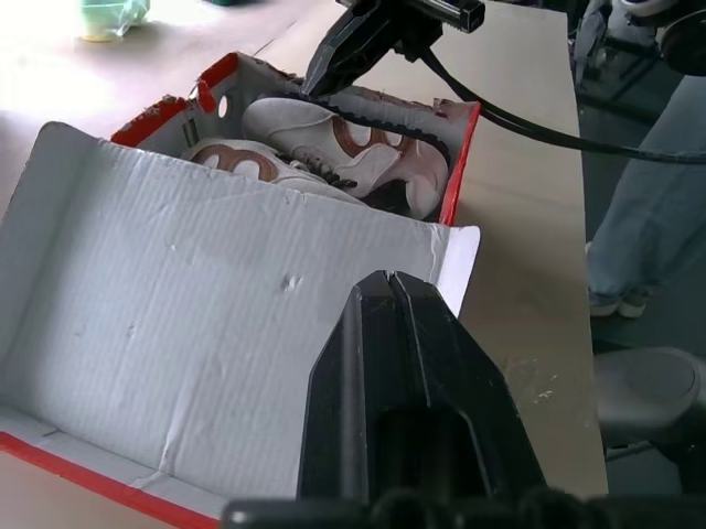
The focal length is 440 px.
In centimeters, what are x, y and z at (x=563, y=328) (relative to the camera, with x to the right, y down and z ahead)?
(13.3, 3.9, 26.9)

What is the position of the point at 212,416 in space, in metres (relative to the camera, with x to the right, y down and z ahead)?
(-0.059, 0.064, 0.183)

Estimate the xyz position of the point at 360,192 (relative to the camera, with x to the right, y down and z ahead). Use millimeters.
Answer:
(6, -49, 284)

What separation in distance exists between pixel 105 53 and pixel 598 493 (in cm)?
58.7

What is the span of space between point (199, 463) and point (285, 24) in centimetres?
55.7

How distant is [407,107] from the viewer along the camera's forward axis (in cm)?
29.9

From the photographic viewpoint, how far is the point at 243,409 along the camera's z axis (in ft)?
0.60

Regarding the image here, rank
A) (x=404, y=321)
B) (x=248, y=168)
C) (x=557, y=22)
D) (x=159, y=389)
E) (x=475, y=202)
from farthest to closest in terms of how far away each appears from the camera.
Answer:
(x=557, y=22)
(x=475, y=202)
(x=248, y=168)
(x=159, y=389)
(x=404, y=321)

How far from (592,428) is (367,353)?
0.722 ft

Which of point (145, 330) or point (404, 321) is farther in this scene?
point (145, 330)

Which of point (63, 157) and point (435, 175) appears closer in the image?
point (63, 157)

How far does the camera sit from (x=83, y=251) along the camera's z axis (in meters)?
0.21

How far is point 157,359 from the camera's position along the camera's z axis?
0.626ft

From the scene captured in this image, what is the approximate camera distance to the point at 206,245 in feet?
0.65

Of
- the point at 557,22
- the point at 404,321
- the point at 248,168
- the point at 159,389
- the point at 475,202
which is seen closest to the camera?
the point at 404,321

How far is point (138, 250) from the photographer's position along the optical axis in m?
0.20

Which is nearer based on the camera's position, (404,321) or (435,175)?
(404,321)

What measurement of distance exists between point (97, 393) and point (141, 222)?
3.20 inches

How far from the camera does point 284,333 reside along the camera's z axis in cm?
18.8

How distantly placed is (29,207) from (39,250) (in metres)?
0.02

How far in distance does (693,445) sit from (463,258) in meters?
0.34

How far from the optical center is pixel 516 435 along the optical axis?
0.197ft

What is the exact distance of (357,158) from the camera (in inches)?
11.36
